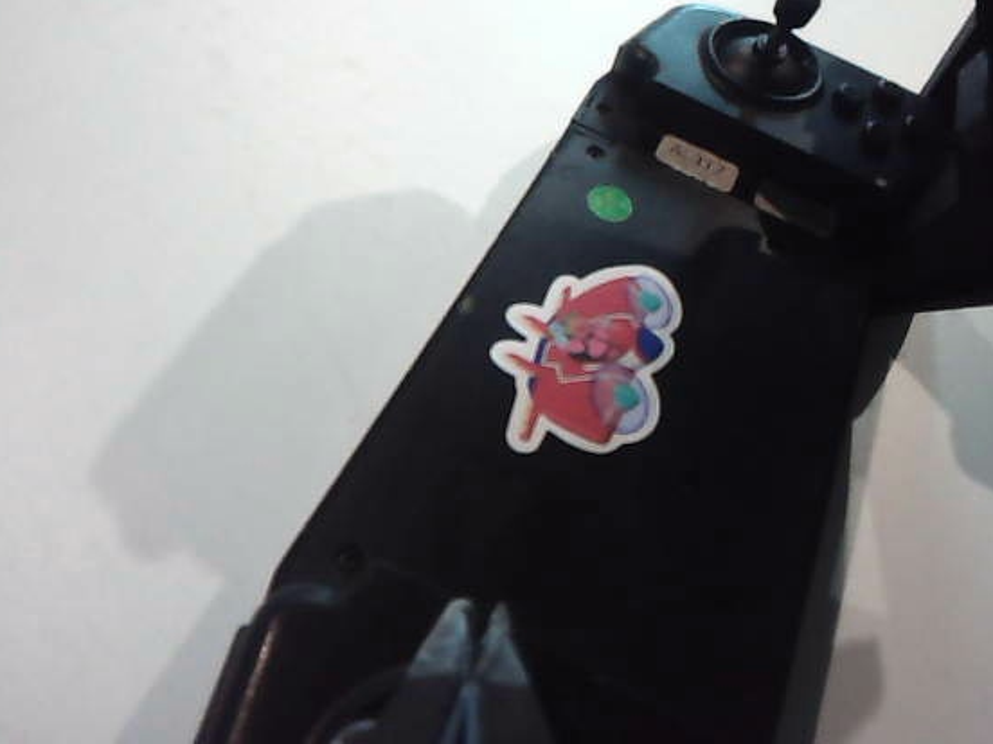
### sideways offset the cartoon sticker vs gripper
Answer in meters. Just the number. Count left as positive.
-0.015

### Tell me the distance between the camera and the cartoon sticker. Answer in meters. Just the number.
0.157

